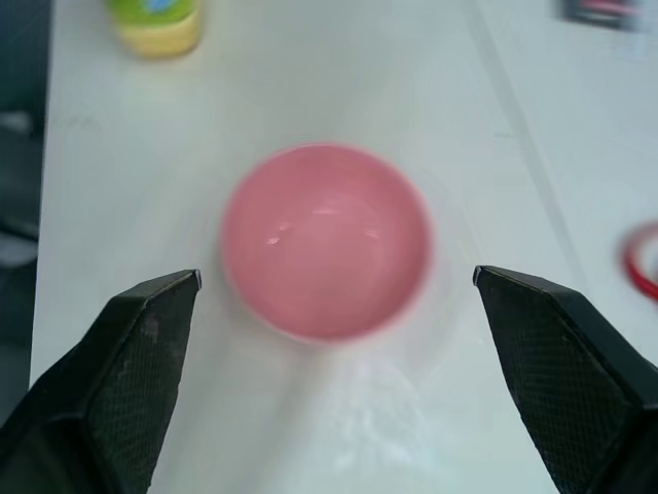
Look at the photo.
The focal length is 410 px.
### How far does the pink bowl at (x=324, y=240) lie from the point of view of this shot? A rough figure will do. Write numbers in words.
Twenty-eight centimetres

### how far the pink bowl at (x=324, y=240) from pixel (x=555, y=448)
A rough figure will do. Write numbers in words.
Twenty-two centimetres

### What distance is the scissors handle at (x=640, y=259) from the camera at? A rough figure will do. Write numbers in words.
Thirty-one centimetres

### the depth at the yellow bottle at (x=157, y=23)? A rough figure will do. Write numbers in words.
Thirty centimetres

